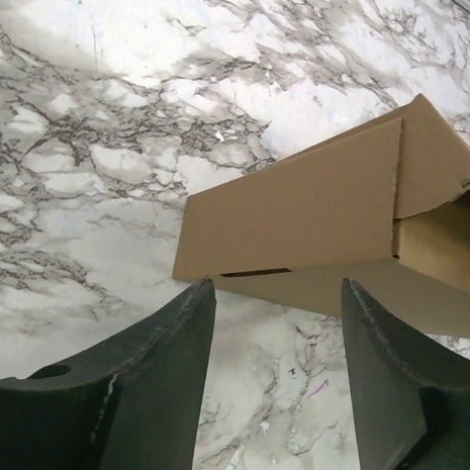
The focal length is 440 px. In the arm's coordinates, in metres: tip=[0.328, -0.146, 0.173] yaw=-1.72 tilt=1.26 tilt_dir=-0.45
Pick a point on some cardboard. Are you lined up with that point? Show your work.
Cardboard: pixel (384, 209)
Going straight down, the gripper lands at: (108, 317)
Offset right in the picture ~ 0.040 m
Offset up in the picture ~ 0.033 m
Picture right, in the arm's axes = (cos(yaw), sin(yaw)) = (cos(-1.72), sin(-1.72)) = (-0.149, -0.989)
Picture up, in the arm's axes = (-sin(yaw), cos(yaw)) = (0.989, -0.149)
Move = offset right * picture right + offset up * picture up = 0.040 * (-0.149, -0.989) + 0.033 * (0.989, -0.149) = (0.027, -0.044) m
New position = tip + move = (0.328, -0.146) + (0.027, -0.044) = (0.355, -0.190) m
Distance to move = sqrt(0.027**2 + (-0.044)**2) = 0.052 m
Lined up (within 0.02 m)? 0.052 >= 0.02, so no
